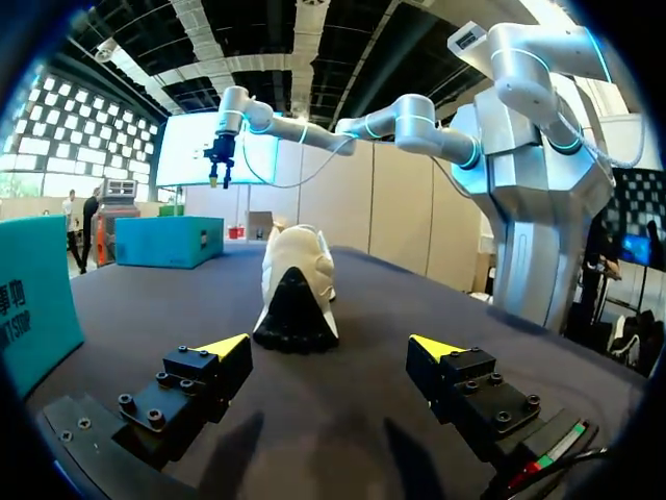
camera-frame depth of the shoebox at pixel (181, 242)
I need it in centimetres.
48.5
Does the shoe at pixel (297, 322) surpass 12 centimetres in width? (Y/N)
N
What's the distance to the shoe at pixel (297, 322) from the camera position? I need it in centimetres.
21.0
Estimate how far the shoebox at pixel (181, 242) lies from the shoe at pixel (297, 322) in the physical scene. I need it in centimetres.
46.6
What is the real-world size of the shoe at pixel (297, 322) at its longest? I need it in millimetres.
127
